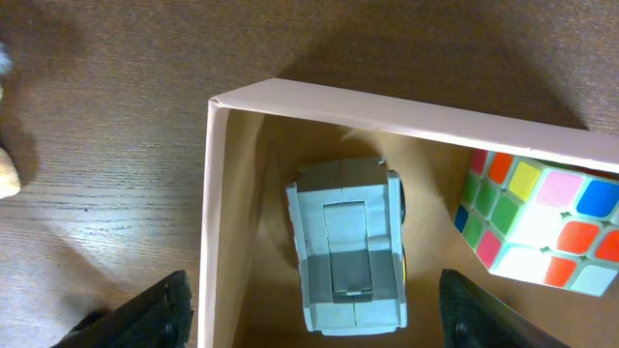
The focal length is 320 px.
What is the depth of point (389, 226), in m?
0.137
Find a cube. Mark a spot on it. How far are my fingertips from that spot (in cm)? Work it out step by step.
Where the fingertips would meet: at (306, 288), depth: about 9.5 cm
Cube: at (581, 230), depth: about 13.8 cm
Forward = object depth - fingertip depth = 13.8 - 9.5 = 4.3 cm
Right of the fingertips: about 12.3 cm
Down from the fingertips: about -0.9 cm
Distance = sqrt(forward^2 + right^2 + down^2) = sqrt(4.3^2 + 12.3^2 + (-0.9)^2) = 13.1 cm
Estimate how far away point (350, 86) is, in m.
0.179
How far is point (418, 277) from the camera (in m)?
0.218
